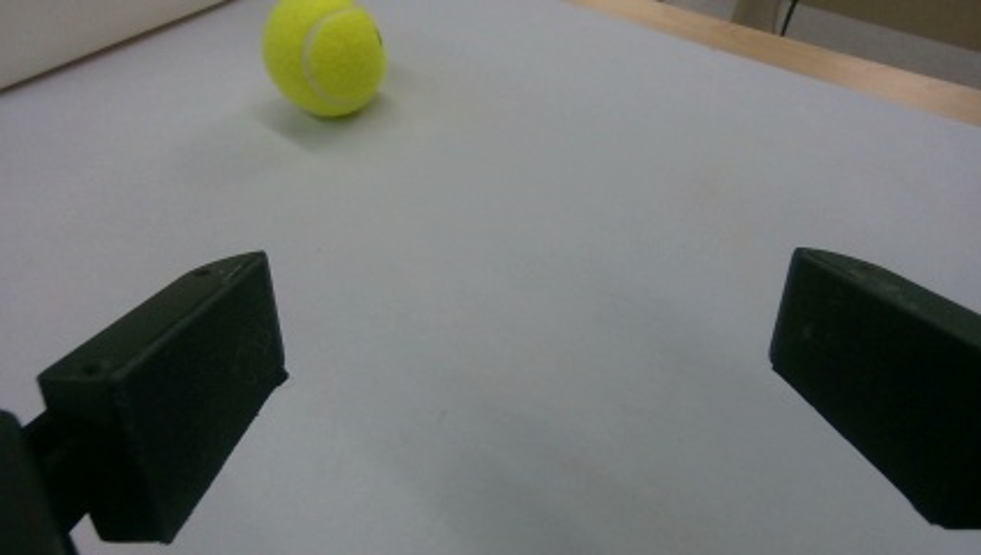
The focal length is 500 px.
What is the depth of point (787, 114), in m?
0.306
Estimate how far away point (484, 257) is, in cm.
23.1
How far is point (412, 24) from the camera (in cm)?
38.6
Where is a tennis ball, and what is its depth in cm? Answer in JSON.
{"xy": [322, 40], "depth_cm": 25.7}
